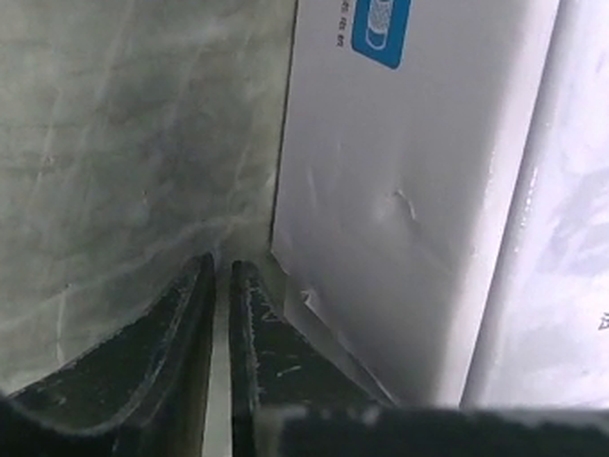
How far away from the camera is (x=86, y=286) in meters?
0.141

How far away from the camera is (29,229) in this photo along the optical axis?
0.425 ft

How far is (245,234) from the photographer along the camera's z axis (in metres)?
0.153

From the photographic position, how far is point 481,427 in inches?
1.35

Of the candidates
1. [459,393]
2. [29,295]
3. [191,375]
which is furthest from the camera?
[29,295]

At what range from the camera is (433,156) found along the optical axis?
0.102m

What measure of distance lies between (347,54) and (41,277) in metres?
0.073

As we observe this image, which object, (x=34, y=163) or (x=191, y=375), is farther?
(x=34, y=163)

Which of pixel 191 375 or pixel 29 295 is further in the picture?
pixel 29 295

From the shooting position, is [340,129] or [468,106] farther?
[340,129]

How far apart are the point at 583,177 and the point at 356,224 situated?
39 mm

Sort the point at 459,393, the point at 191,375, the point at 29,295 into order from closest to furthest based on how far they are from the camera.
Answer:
1. the point at 191,375
2. the point at 459,393
3. the point at 29,295

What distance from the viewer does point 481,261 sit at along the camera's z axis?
0.098 m

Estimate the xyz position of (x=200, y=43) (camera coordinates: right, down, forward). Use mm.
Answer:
(-20, -35, 129)

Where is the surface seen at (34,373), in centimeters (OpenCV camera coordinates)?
(-5.7, 3.1, 14.4)

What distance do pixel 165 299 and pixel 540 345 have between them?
5.9cm

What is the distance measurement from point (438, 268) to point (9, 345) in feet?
0.290

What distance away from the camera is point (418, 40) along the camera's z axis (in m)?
0.101

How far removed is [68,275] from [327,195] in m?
0.054

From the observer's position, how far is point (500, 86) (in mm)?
88

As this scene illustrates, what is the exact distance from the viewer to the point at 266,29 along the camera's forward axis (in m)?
0.134

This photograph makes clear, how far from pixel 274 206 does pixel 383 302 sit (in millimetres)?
44

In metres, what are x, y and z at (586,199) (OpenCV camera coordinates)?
(0.039, -0.004, 0.099)
